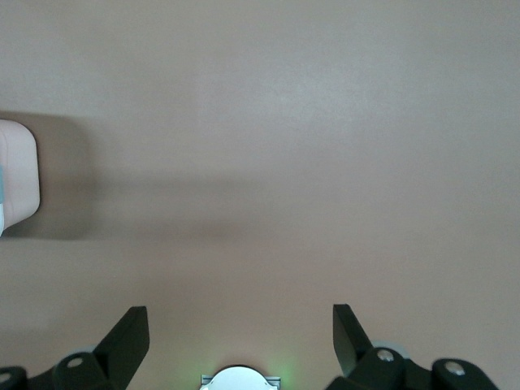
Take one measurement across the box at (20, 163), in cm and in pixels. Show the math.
Physical size ≈ 18.2 cm
Edge pixels: (20, 124), (20, 221)
Apparent size = 221 - 124 = 97 px
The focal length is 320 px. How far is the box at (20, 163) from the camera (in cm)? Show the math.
Distance from the camera = focal length × physical size / apparent size = 320 × 18.2 / 97 = 60.0 cm
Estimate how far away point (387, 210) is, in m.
0.651
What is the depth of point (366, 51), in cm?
58.9
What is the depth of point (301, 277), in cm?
68.2
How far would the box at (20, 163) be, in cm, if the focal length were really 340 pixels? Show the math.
Distance from the camera = focal length × physical size / apparent size = 340 × 18.2 / 97 = 63.8 cm
